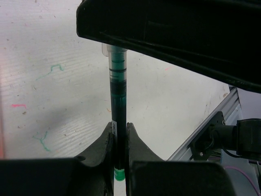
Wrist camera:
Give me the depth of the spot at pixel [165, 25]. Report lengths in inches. 2.4
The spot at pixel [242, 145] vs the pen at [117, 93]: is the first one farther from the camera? Yes
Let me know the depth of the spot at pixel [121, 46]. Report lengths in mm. 71
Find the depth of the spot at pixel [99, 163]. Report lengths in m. 0.064
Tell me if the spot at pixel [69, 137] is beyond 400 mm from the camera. No
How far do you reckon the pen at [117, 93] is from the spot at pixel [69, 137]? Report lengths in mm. 141
